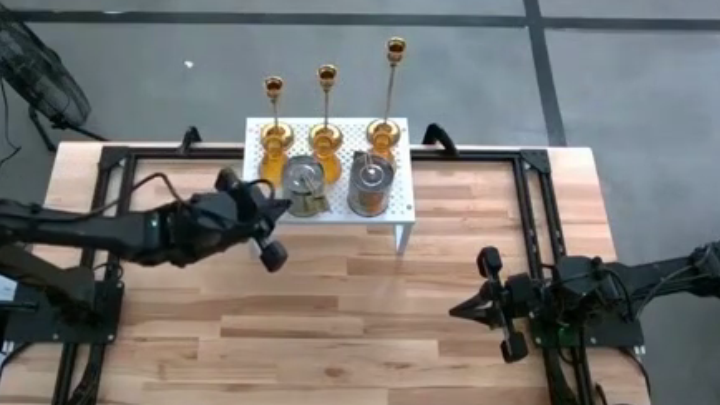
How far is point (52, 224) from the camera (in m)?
0.695
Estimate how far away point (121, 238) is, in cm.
73.2
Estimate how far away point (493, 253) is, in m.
0.883
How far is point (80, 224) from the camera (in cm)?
71.4
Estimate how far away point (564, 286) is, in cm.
79.5
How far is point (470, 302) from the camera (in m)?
0.873
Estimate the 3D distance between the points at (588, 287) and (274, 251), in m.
0.469
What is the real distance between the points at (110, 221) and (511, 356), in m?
0.637
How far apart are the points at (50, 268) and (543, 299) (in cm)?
79.7
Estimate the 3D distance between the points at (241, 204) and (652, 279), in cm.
67.4
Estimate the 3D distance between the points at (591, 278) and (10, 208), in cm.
81.4
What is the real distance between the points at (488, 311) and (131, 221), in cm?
57.0
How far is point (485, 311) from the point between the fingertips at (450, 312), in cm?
5.6
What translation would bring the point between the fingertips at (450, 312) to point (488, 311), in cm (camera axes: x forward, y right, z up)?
-2.3, 5.6, 0.6
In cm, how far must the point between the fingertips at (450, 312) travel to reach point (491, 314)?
6.6
